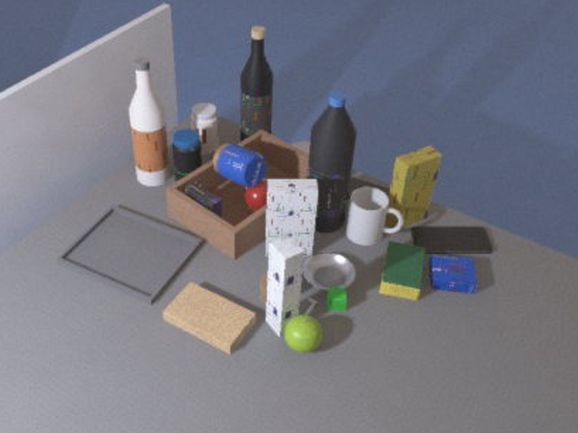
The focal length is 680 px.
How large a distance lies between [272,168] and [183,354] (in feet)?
1.832

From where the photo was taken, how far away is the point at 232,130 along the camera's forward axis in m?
1.709

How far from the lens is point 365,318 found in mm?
1279

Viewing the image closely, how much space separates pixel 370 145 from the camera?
9.414ft

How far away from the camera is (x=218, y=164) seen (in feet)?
4.724

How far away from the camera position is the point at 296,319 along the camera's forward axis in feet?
3.914

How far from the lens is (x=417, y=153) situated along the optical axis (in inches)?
54.41

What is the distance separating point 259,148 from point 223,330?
0.534 meters

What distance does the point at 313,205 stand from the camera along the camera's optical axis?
1.298m

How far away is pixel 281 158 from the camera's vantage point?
157.0 cm

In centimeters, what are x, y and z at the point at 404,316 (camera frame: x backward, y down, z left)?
(-128.7, 18.6, -21.4)

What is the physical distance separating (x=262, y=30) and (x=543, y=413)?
0.929 m

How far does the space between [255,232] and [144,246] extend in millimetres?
229

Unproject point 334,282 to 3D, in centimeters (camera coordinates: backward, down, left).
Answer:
(-133.5, 12.9, -8.7)

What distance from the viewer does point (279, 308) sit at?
1.188m

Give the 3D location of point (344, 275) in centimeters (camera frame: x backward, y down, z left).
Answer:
(-135.0, 11.6, -10.7)
